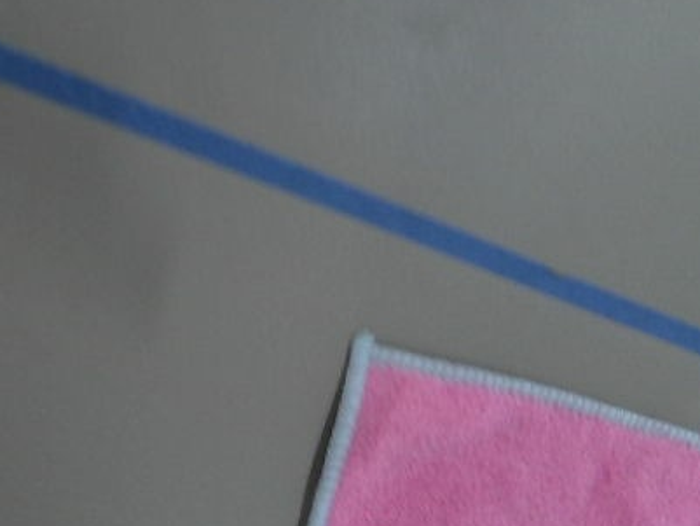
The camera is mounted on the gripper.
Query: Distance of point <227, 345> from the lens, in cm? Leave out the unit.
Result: 24
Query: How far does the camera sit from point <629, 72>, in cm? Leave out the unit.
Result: 32
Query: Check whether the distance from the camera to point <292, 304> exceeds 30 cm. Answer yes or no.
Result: no
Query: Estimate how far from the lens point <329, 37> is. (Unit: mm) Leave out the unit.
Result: 260
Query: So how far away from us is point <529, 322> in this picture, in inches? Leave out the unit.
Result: 12
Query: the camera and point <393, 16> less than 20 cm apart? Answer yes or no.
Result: no
